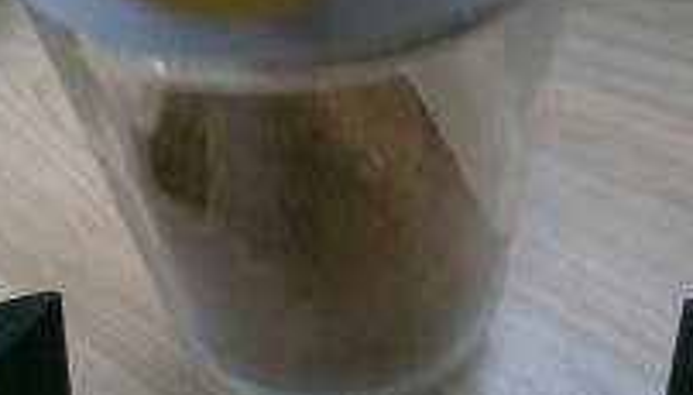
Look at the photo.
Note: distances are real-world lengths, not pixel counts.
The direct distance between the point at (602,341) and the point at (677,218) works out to 1.3 inches.
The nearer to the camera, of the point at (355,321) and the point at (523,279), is the point at (355,321).
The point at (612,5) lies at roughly 7.2 inches from the camera.
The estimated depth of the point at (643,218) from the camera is 5.5 inches.
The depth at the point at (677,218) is 5.5 inches.
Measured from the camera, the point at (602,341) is 4.8 inches away.
